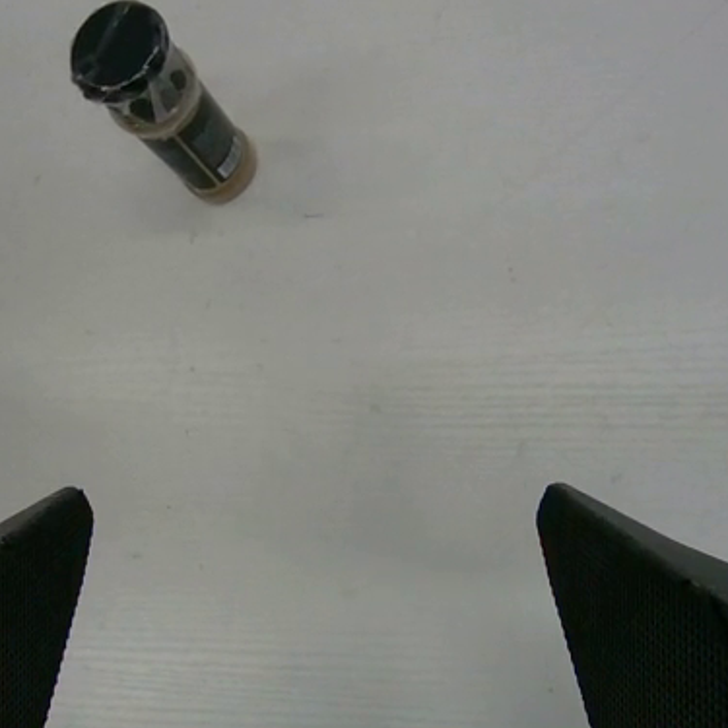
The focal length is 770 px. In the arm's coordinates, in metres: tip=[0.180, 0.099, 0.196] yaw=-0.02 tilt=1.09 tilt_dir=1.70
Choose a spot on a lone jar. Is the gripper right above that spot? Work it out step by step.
Lone jar: pixel (162, 103)
Where the gripper would land: (436, 520)
Gap right in the image ≈ -0.091 m
Gap up in the image ≈ 0.158 m
Image right, in the arm's axes = (cos(yaw), sin(yaw)) = (cos(-0.02), sin(-0.02)) = (1.000, -0.020)
Image up, in the arm's axes = (-sin(yaw), cos(yaw)) = (0.020, 1.000)
Move = gap right × image right + gap up × image up = -0.091 × (1.000, -0.020) + 0.158 × (0.020, 1.000) = (-0.088, 0.160) m
Target = tip + move = (0.180, 0.099) + (-0.088, 0.160) = (0.092, 0.259) m
Length of the move = √((-0.088)² + 0.160²) = 0.183 m
Lined up (within 0.02 m)? 0.183 ≥ 0.02, so no
